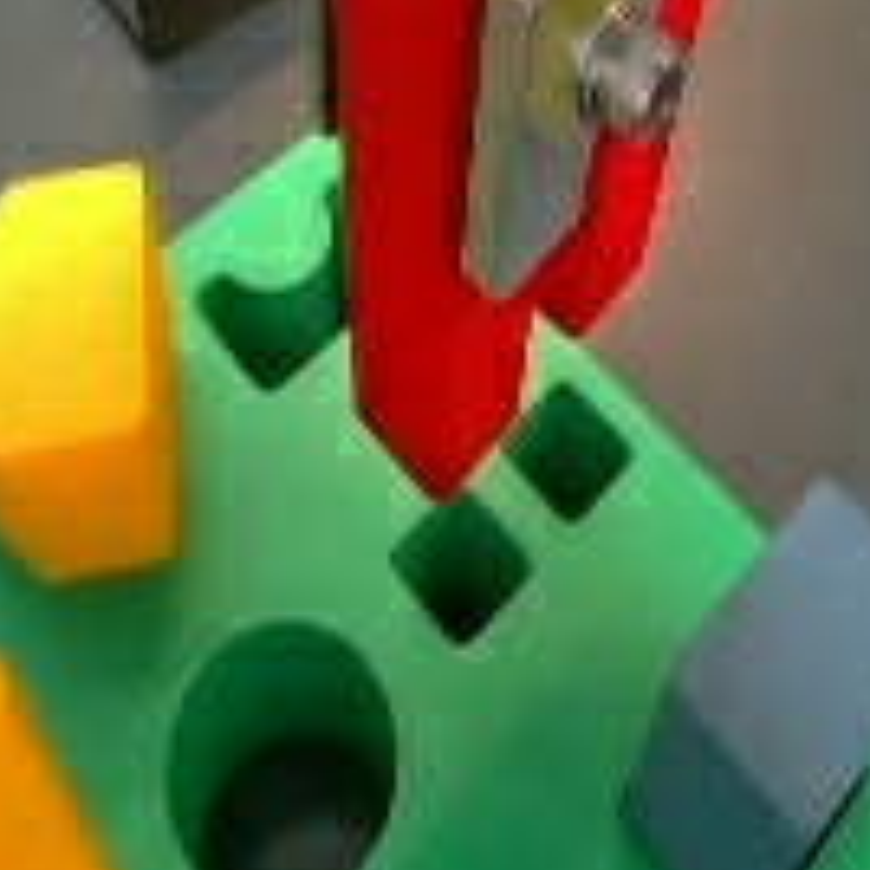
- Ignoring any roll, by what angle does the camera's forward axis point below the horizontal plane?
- 55°
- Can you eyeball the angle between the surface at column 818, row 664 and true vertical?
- 89°
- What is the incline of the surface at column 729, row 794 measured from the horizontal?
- 89°
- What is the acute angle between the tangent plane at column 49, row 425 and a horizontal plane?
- 1°
